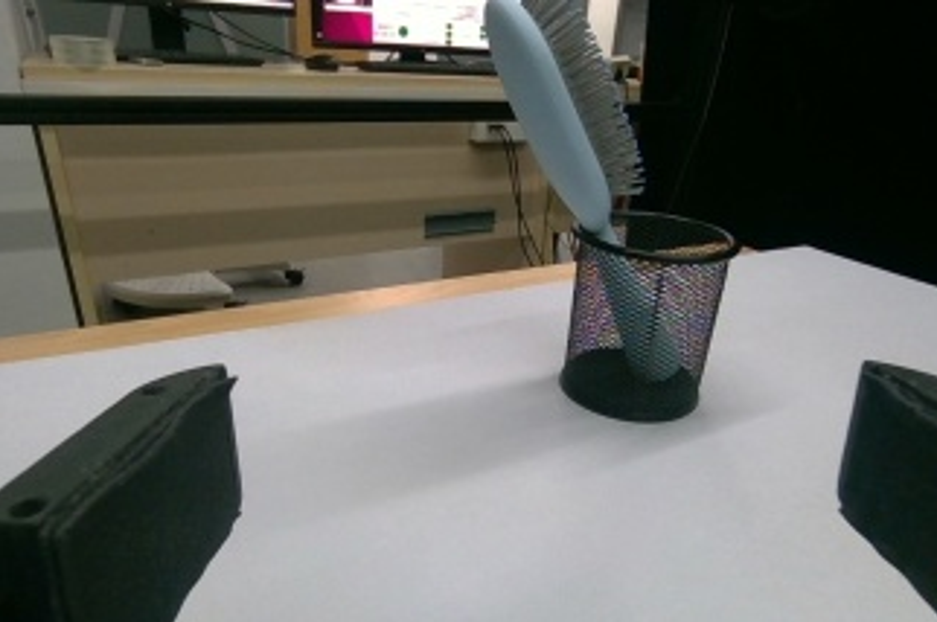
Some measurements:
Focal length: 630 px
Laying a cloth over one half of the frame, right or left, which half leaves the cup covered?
right
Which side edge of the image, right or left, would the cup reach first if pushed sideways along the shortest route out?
right
